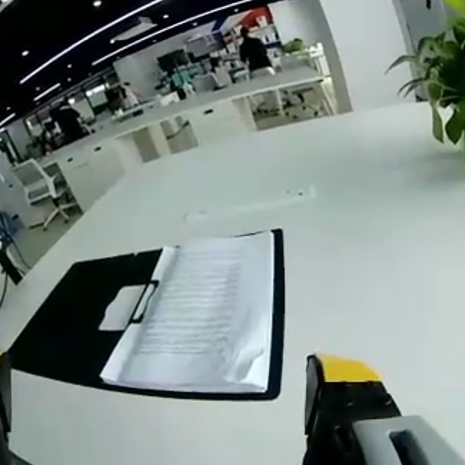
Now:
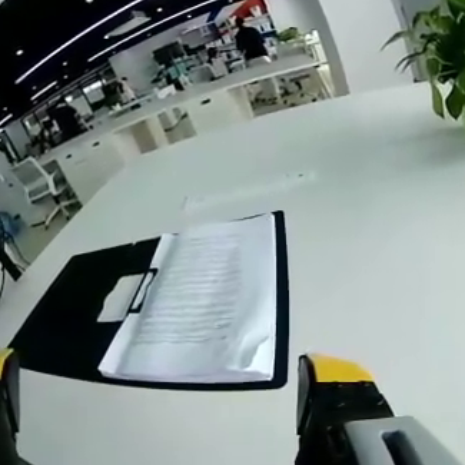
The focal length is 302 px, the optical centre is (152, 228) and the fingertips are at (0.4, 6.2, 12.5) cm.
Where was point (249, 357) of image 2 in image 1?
[245, 370]
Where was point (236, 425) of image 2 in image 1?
[232, 433]
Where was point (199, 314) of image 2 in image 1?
[198, 327]
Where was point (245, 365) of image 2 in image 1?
[241, 377]
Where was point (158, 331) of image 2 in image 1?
[158, 342]
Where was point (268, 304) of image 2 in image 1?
[264, 319]
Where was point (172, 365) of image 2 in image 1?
[172, 375]
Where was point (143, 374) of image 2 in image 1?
[144, 382]
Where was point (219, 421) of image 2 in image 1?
[216, 428]
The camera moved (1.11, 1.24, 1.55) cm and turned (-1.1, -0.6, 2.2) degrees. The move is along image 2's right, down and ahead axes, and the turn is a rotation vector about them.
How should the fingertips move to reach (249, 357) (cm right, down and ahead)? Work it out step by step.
Match in image 1: (245, 370)
Lens distortion: too large to triangulate
Depth by eye ≈ 27.7 cm
Right of the camera ≈ 9.9 cm
Down from the camera ≈ 13.2 cm
Offset = (right, down, depth) − fingertips = (9.9, 13.2, 27.7) − (0.4, 6.2, 12.5) = (9.5, 7.0, 15.2) cm
Between the fingers? no
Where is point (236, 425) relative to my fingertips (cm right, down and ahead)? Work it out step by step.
Match in image 1: (232, 433)
Lens distortion: too large to triangulate
Depth by eye ≈ 23.0 cm
Right of the camera ≈ 7.8 cm
Down from the camera ≈ 18.4 cm
Offset = (right, down, depth) − fingertips = (7.8, 18.4, 23.0) − (0.4, 6.2, 12.5) = (7.4, 12.2, 10.5) cm
Between the fingers? no
